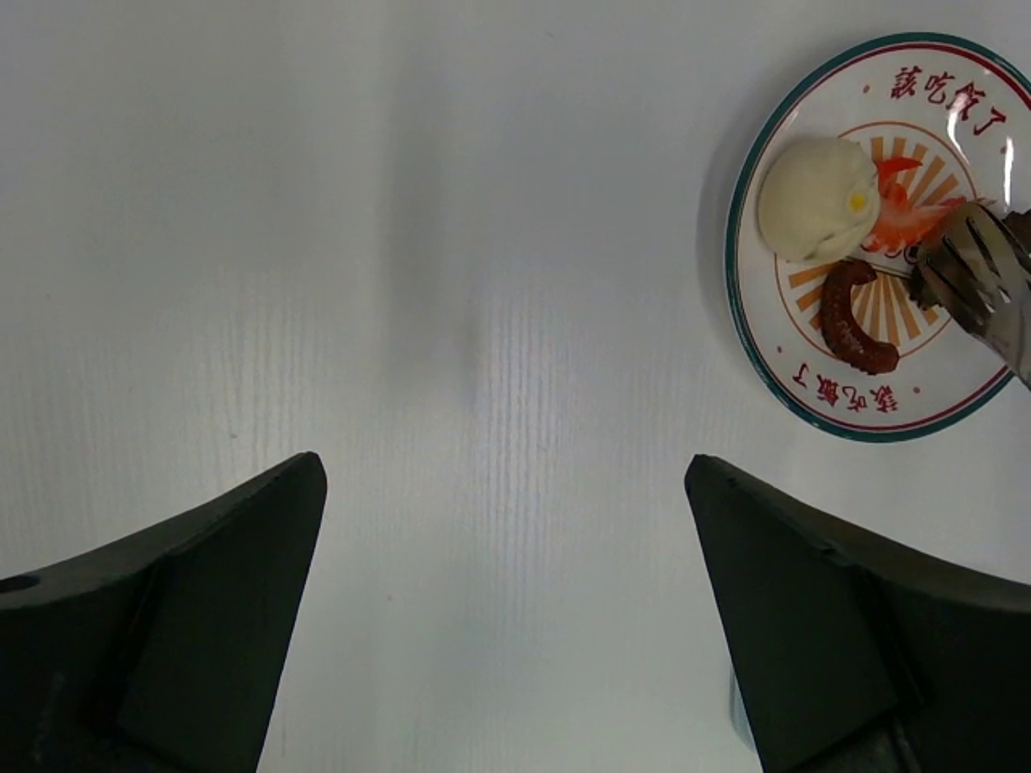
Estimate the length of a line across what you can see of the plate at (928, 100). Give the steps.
Actual size ≈ 19.4 cm
Edges: (854, 438), (898, 36)
Size in the image = √((898 - 854)² + (438 - 36)²) = 404 px
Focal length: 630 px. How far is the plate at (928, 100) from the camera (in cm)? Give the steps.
Depth = focal length × actual size / size in the image = 630 × 19.4 / 404 = 30.3 cm
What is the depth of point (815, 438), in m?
0.34
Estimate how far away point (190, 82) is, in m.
0.26
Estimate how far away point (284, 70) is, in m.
0.26
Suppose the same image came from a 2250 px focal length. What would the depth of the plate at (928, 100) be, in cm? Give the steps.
Depth = focal length × actual size / size in the image = 2250 × 19.4 / 404 = 108.0 cm
